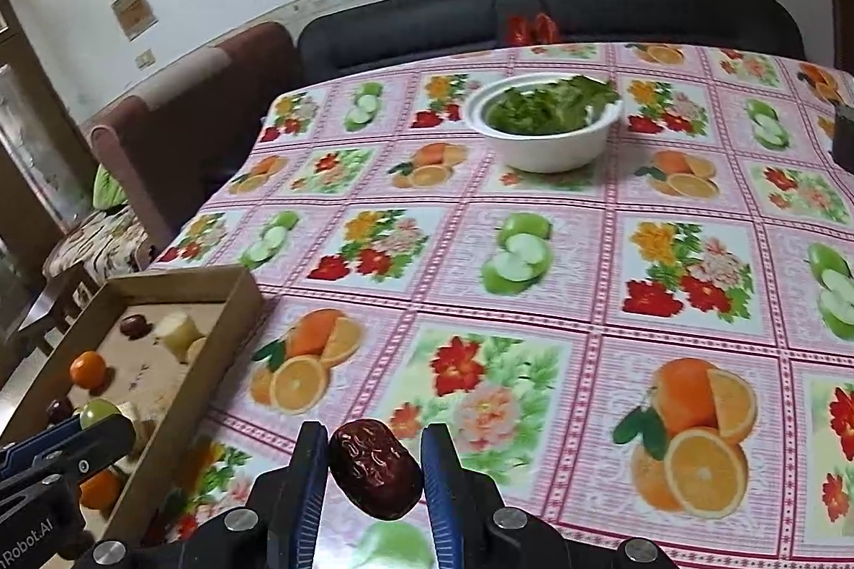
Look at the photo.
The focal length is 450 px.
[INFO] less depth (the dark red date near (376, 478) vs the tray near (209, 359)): The dark red date
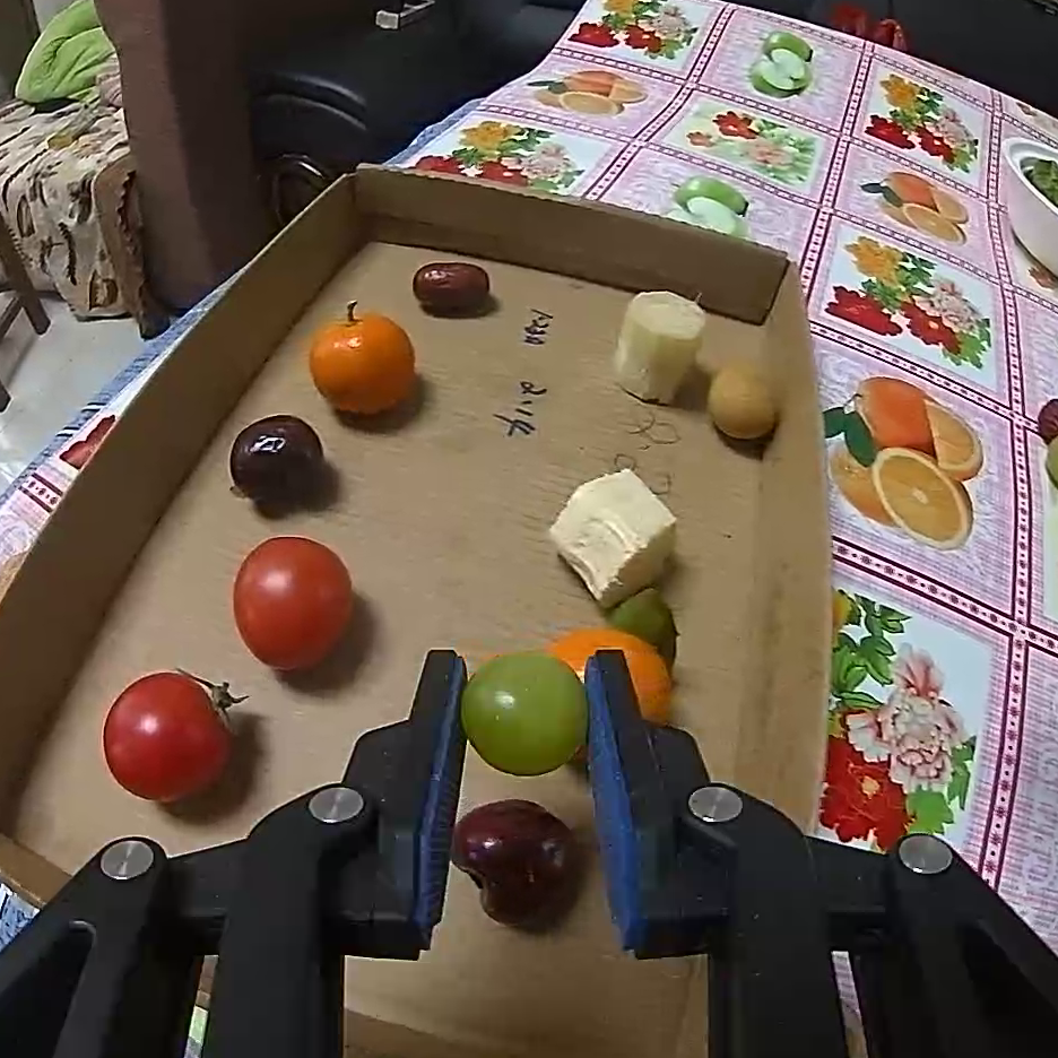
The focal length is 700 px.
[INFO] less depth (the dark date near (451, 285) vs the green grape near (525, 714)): The green grape
